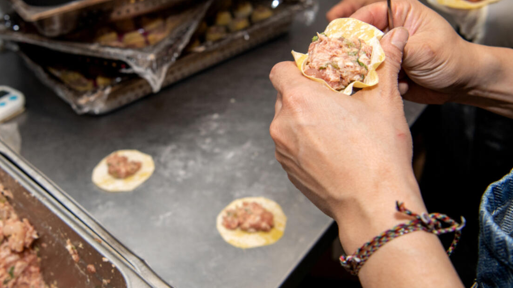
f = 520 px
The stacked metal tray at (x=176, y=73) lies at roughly seventy-seven centimetres from the camera.
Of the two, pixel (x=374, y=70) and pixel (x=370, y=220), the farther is pixel (x=374, y=70).
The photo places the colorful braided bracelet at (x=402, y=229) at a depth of thirty-seven centimetres.
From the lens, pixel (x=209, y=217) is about fifty-eight centimetres away.
